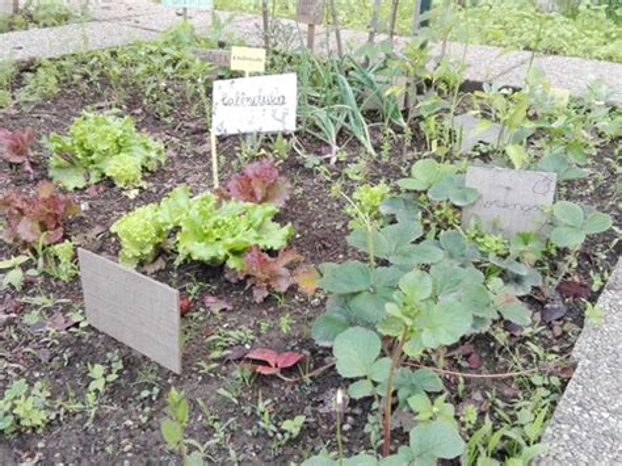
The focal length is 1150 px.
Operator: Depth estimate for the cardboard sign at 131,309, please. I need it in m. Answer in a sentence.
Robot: The camera sees the cardboard sign at 131,309 at a depth of 1.73 metres.
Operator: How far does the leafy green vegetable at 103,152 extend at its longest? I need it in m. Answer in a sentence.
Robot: Along its longest axis, the leafy green vegetable at 103,152 measures 0.23 metres.
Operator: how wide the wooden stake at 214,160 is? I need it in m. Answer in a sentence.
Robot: The real-world width of the wooden stake at 214,160 is close to 0.01 metres.
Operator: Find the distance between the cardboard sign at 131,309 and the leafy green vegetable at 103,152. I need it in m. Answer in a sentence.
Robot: The straight-line distance between the cardboard sign at 131,309 and the leafy green vegetable at 103,152 is 0.64 metres.
